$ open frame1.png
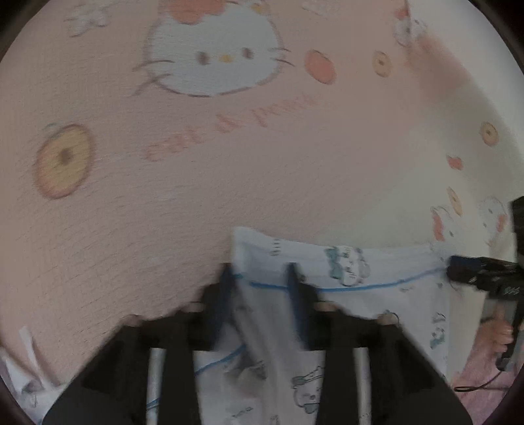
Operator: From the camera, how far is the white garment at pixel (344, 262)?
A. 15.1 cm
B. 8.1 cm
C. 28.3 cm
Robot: A.
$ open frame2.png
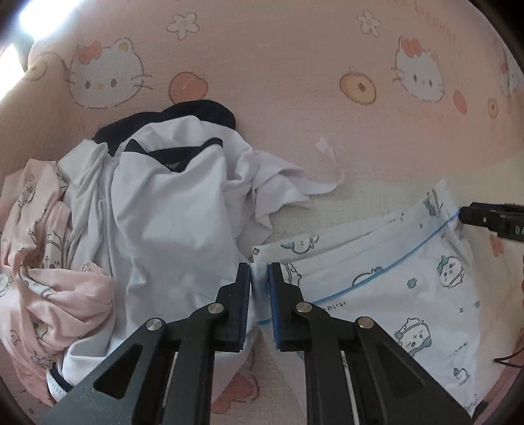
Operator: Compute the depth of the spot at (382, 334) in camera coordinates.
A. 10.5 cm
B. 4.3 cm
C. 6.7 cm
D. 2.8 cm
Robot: C.
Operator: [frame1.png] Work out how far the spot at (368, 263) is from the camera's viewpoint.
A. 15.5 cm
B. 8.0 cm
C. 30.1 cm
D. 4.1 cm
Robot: A.
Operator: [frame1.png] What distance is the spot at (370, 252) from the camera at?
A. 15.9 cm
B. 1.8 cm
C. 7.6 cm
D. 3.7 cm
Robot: A.
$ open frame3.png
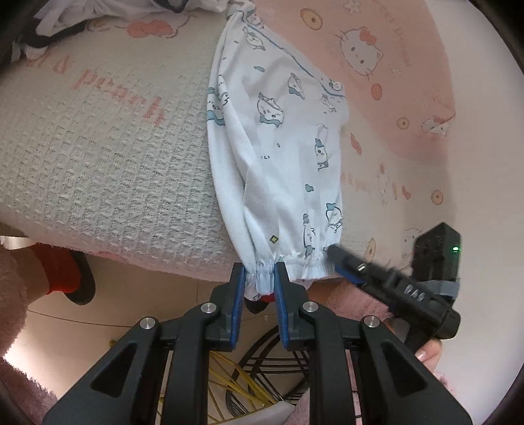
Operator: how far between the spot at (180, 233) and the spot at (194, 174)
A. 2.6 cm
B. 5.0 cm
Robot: B.
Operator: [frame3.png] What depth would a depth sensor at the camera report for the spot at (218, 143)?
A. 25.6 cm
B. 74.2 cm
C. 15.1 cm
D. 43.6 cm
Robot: C.
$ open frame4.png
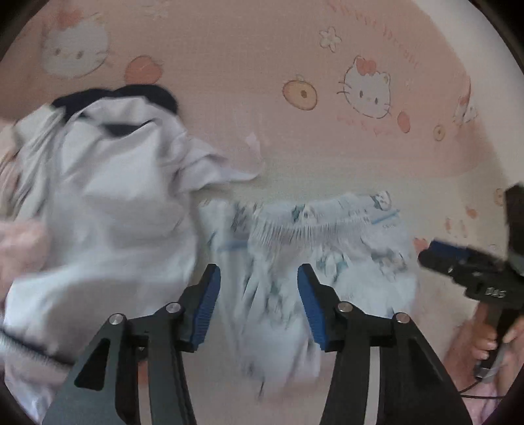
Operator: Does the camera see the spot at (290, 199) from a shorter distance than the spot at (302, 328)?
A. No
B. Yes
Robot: A.
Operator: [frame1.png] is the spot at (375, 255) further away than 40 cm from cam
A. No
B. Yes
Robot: A.
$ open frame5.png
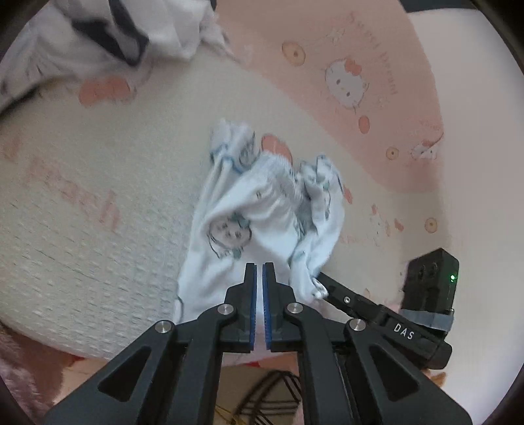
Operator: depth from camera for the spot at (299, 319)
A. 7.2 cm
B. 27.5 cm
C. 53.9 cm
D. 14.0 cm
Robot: A.
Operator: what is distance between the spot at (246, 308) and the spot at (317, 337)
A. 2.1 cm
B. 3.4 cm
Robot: B.
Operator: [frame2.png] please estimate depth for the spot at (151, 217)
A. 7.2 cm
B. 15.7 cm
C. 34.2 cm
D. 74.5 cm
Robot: B.
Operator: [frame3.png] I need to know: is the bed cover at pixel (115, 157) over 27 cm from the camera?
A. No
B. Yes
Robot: A.
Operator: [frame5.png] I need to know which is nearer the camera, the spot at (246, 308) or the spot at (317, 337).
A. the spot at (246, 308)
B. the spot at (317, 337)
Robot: B.
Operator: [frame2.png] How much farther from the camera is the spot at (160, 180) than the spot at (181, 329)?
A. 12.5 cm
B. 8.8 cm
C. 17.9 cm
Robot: B.
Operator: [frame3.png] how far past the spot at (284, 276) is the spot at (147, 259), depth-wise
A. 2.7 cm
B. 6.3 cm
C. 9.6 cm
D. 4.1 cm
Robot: A.
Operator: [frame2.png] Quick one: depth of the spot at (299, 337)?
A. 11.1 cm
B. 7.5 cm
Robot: B.
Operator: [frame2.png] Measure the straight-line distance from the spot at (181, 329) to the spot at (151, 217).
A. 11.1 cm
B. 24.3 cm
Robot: A.
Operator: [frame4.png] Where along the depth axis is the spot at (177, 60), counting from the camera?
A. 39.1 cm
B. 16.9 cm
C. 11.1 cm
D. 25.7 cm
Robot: D.
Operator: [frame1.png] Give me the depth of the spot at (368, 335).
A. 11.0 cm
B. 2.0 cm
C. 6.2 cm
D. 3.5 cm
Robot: C.
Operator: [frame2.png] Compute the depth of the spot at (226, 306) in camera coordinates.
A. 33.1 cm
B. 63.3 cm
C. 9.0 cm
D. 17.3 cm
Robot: C.
